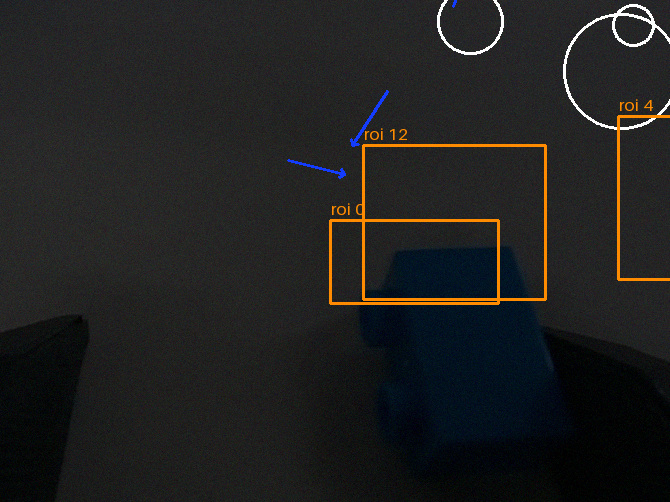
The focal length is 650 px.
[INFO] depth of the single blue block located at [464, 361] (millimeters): 88
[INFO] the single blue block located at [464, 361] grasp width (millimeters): 24
